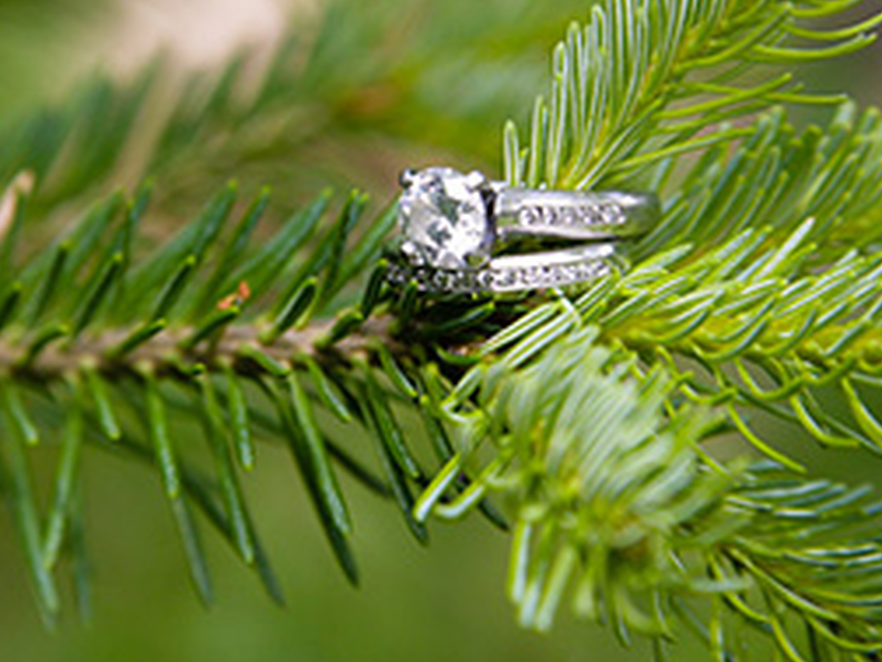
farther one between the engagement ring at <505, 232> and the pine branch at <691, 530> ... The engagement ring
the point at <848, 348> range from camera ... 4.9 inches
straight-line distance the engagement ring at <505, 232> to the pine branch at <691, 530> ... 1.3 inches
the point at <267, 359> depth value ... 5.5 inches
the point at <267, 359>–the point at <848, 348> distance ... 2.0 inches
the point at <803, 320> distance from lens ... 5.0 inches
